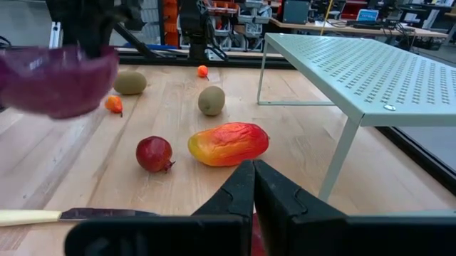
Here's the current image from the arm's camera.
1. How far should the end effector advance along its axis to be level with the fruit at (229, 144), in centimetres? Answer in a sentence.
Moving straight along its axis, the tool tip reaches the level of the fruit at (229, 144) after 20.0 centimetres.
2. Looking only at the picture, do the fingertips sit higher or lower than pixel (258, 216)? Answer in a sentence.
The fingertips are higher in the picture.
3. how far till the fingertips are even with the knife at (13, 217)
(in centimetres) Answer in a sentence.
Along the tool axis, the knife at (13, 217) sits beyond the tool tip by 9.8 centimetres.
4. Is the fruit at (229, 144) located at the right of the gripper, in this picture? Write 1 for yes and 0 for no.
0
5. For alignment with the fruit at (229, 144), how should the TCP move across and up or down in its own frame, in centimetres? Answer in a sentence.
The alignment correction needed for the fruit at (229, 144) in the end effector's frame is 1.2 centimetres to the left and 8.0 centimetres down.
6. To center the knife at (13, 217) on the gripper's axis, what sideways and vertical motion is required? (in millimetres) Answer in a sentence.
The sideways and vertical offset from the gripper's axis to the knife at (13, 217) is 242 millimetres to the left and 119 millimetres down.
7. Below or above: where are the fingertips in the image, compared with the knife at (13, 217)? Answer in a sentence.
The fingertips appear above the knife at (13, 217) in the image.
